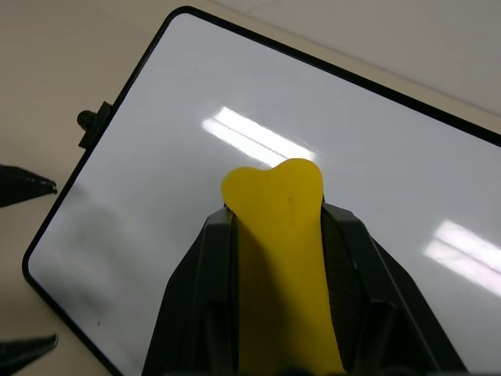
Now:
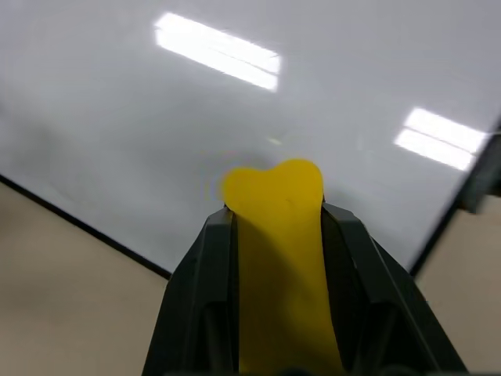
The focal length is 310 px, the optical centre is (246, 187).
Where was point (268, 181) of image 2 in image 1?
moved
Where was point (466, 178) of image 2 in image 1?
out of view
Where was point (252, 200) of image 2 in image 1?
moved
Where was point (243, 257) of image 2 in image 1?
moved
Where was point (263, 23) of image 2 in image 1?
hidden
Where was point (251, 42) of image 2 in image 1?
hidden
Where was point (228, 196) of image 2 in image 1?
moved
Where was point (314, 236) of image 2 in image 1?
moved
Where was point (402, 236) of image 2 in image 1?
out of view
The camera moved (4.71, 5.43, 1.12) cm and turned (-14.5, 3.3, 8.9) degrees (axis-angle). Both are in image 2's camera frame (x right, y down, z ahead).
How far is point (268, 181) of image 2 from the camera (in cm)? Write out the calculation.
Same point in image 1: it moved, so can't triangulate
Depth by eye ≈ 9.3 cm
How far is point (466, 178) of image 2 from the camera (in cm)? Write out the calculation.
Same point in image 1: out of view, so can't triangulate
Depth by eye ≈ 12.4 cm
